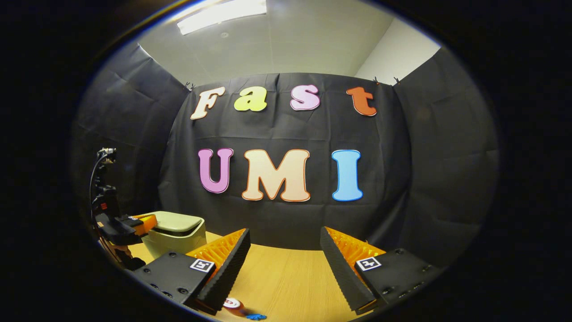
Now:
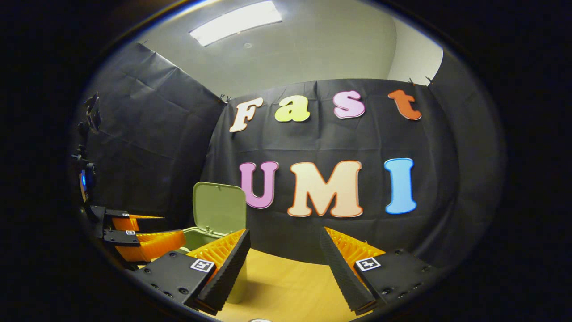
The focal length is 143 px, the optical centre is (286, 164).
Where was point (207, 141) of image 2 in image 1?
[168, 129]
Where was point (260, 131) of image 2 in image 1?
[219, 119]
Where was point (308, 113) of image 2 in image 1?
[265, 104]
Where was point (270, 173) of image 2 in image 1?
[226, 159]
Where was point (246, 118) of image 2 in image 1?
[207, 106]
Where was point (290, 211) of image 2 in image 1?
[244, 195]
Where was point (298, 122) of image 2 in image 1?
[255, 112]
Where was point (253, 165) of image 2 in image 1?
[210, 152]
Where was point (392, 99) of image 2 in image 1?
[350, 95]
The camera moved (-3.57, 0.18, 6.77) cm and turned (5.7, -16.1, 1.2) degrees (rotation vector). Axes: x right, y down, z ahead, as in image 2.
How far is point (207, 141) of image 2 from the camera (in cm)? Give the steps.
Same point in image 1: (168, 129)
Lens distortion: too large to triangulate
Depth by eye ≈ 110.2 cm
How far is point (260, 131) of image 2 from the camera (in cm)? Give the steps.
Same point in image 1: (219, 119)
Lens distortion: too large to triangulate
Depth by eye ≈ 94.0 cm
